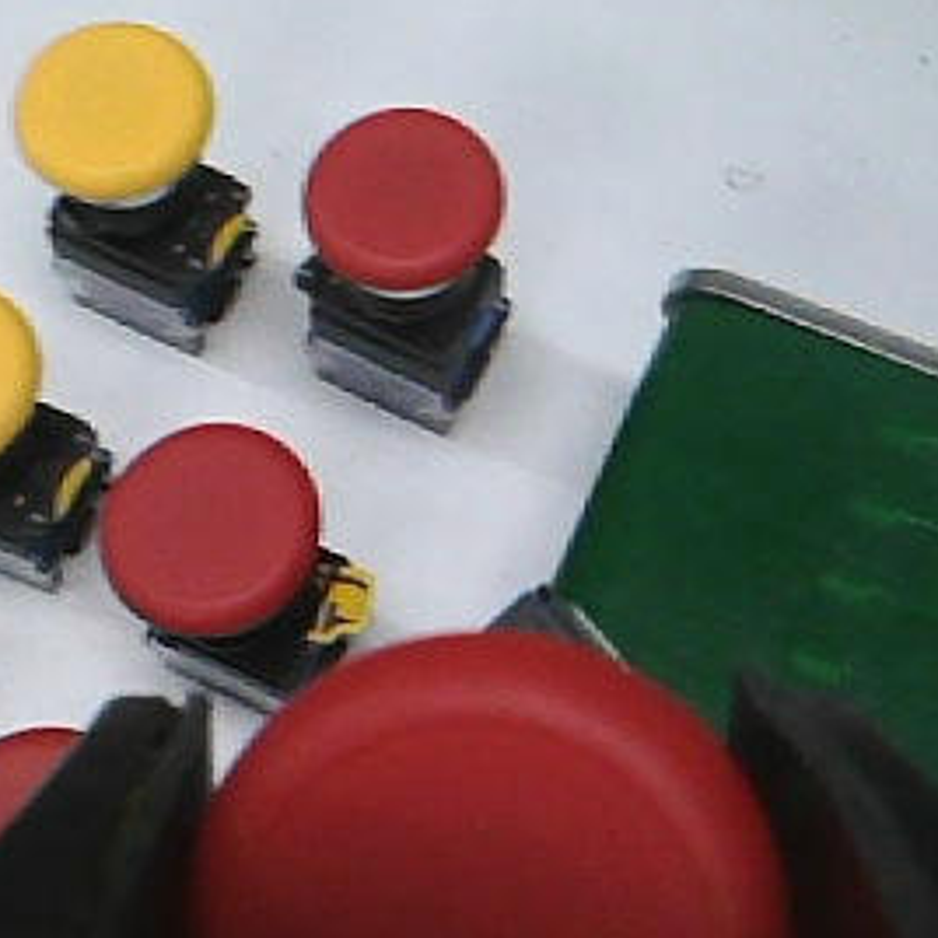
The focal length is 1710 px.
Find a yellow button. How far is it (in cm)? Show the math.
Location: (117, 106)
Edge pixels: (15, 113), (211, 113)
Apparent span = 211 - 15 = 196 px
Physical span ≈ 3.7 cm
Depth = focal length × physical span / apparent span = 1710 × 3.7 / 196 = 32.3 cm
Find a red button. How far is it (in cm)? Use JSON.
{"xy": [488, 904], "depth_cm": 10.0}
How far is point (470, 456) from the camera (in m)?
0.377
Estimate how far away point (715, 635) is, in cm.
29.2
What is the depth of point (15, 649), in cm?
36.0
